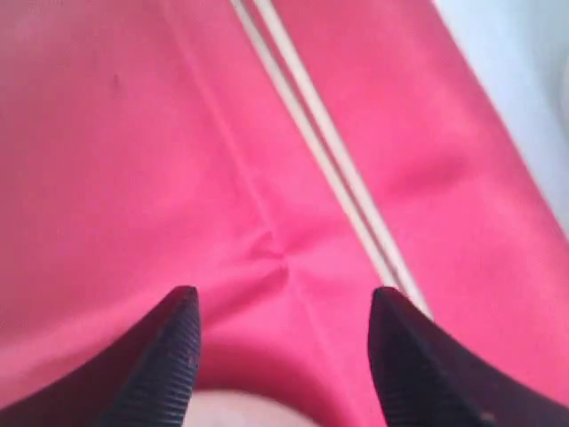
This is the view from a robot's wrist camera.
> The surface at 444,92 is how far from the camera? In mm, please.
207 mm
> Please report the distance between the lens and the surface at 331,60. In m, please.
0.214 m
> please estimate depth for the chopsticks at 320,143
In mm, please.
214 mm
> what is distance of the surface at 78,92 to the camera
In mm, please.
224 mm
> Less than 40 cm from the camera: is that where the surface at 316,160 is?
Yep
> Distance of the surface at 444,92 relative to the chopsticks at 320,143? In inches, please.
2.5 in
